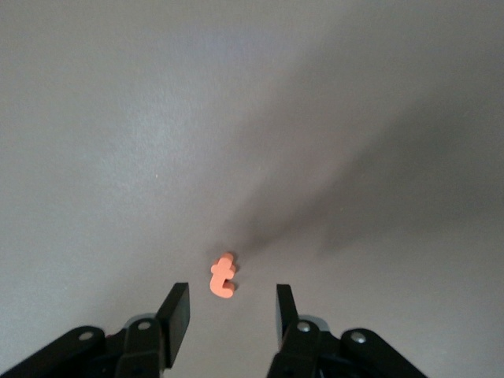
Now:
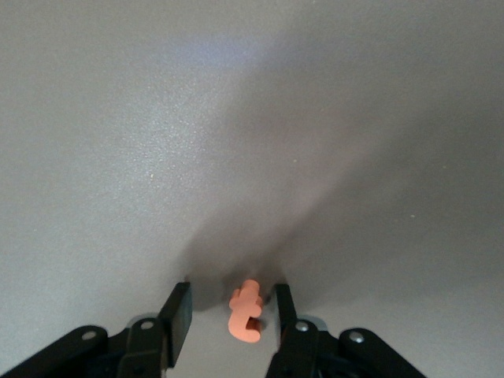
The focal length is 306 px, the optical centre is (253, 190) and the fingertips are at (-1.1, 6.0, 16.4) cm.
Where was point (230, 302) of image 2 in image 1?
[211, 268]
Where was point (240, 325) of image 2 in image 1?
[218, 285]
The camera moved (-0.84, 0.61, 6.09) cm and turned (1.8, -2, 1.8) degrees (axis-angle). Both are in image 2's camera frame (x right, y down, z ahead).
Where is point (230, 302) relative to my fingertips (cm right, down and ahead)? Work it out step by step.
Same point in image 1: (211, 268)
Lens distortion: small
Without the rotation = (211, 268) rotated by (-1.8, 2, -1.8) degrees = (224, 279)
Disparity in y = 279 − 302 = -23 px
Pixels from centre = 279 − 190 = 89 px
Depth = (focal length × move down − pixels from centre × move ahead) ÷ disparity = (306 × 0.61 − 89 × 6.09) ÷ (-23) = (186.66 − 542.01) ÷ (-23) = -355.35 ÷ (-23) = 15.5 cm
Right of the camera = (x − centre x) × depth ÷ focal length = (230 − 253) × 15.5 ÷ 306 = -1.2 cm
Down from the camera = (y − centre y) × depth ÷ focal length = (302 − 190) × 15.5 ÷ 306 = 5.7 cm
Offset = (right, down, depth) − fingertips = (-1.2, 5.7, 15.5) − (-1.1, 6.0, 16.4) = (-0.1, -0.3, -0.9) cm
Would the fingertips close on that exact spot? yes
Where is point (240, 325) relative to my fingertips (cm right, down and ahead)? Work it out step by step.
Same point in image 1: (218, 285)
Lens distortion: small
Without the rotation = (218, 285) rotated by (-1.8, 2, -1.8) degrees = (232, 296)
Disparity in y = 296 − 325 = -29 px
Pixels from centre = 296 − 190 = 106 px
Depth = (focal length × move down − pixels from centre × move ahead) ÷ disparity = (306 × 0.61 − 106 × 6.09) ÷ (-29) = (186.66 − 645.54) ÷ (-29) = -458.88 ÷ (-29) = 15.8 cm
Right of the camera = (x − centre x) × depth ÷ focal length = (240 − 253) × 15.8 ÷ 306 = -0.7 cm
Down from the camera = (y − centre y) × depth ÷ focal length = (325 − 190) × 15.8 ÷ 306 = 7.0 cm
Offset = (right, down, depth) − fingertips = (-0.7, 7.0, 15.8) − (-1.1, 6.0, 16.4) = (0.4, 1.0, -0.6) cm
Would the fingertips close on that exact spot? maybe
